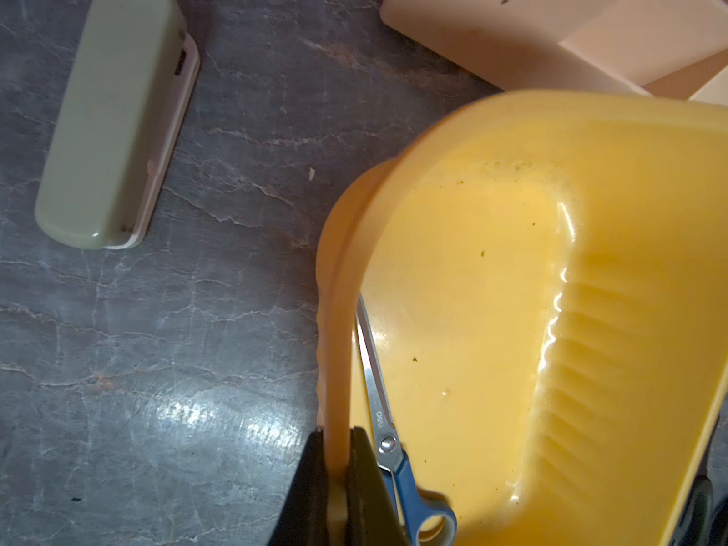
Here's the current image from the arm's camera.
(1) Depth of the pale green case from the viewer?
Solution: 4.4 inches.
